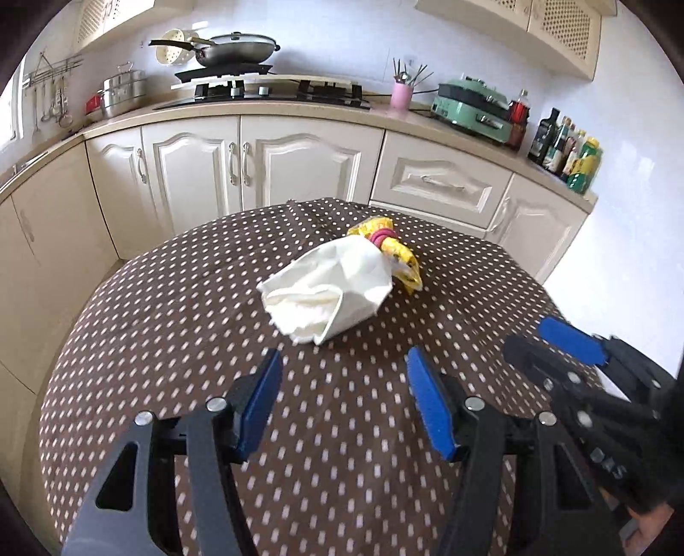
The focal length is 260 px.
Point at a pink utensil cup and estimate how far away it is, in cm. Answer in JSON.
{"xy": [401, 95], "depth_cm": 81.8}
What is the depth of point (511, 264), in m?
0.30
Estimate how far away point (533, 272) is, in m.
0.86
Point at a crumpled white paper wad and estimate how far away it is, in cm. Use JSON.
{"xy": [329, 291], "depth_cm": 16.0}
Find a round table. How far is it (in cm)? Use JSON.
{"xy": [170, 308], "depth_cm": 18.6}
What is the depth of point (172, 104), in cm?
61.6
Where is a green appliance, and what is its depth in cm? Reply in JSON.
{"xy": [475, 107], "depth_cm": 59.7}
